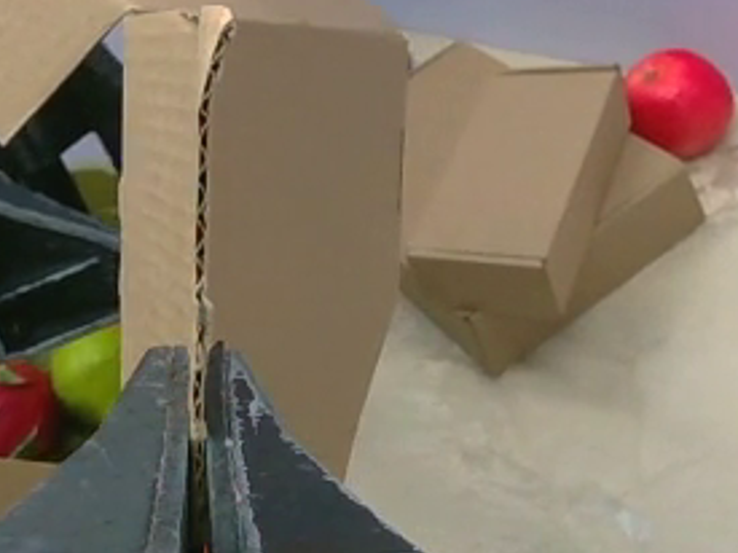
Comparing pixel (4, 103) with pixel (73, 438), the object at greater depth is pixel (73, 438).
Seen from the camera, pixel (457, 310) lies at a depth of 0.708 metres.
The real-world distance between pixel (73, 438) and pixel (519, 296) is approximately 0.360 metres.
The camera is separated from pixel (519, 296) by 0.668 metres.
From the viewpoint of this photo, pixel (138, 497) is 0.088 metres away.
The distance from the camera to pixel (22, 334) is 0.377 metres.
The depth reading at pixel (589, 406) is 0.703 metres.
